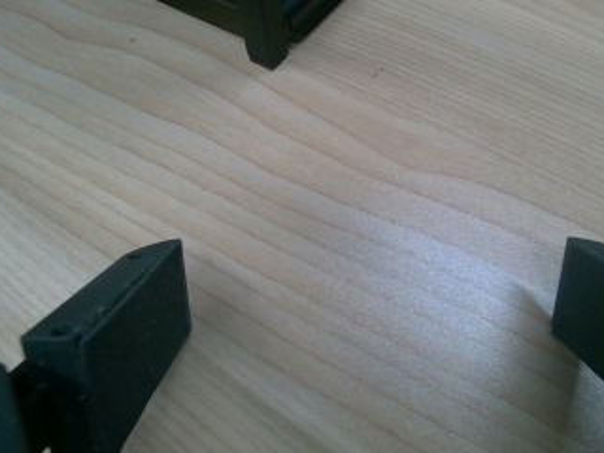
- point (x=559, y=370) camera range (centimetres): 9
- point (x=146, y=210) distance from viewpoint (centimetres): 12
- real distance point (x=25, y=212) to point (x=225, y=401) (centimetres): 8
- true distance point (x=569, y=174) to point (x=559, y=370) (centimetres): 6
